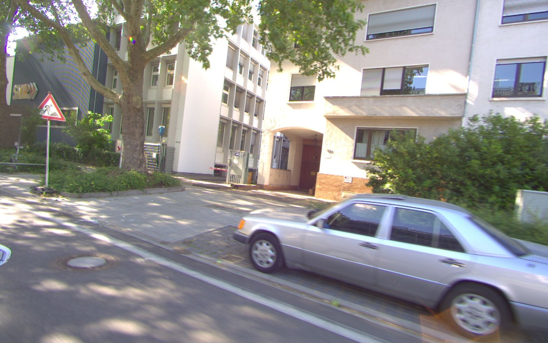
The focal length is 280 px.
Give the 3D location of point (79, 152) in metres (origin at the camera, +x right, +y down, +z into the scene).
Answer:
(-14.49, -1.91, 20.80)

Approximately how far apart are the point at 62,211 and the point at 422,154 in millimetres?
11626

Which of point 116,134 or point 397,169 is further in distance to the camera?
point 116,134

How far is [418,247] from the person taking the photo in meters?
4.22

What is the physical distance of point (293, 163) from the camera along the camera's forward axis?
22243 millimetres

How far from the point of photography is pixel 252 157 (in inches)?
1281

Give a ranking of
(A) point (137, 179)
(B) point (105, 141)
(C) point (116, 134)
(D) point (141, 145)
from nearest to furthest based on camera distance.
(A) point (137, 179) < (D) point (141, 145) < (B) point (105, 141) < (C) point (116, 134)

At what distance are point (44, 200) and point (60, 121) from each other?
236 cm

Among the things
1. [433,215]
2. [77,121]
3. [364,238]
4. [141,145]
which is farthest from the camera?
[77,121]

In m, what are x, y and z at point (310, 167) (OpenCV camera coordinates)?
(2.87, -0.91, 23.01)

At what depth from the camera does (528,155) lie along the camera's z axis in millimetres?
8634

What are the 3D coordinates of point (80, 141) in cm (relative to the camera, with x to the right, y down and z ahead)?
(-1479, -276, 2137)

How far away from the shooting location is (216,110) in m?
25.4

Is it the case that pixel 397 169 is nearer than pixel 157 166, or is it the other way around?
pixel 397 169

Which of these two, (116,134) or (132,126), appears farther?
(116,134)

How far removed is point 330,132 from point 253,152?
17.5 metres

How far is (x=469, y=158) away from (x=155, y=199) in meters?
10.9

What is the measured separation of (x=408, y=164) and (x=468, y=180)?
1.94 m

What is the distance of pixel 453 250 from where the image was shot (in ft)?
12.5

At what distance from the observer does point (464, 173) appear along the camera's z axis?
9465 mm

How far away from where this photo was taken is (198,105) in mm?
23417

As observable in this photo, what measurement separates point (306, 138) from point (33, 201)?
18020mm

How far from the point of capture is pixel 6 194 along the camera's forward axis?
8.25m
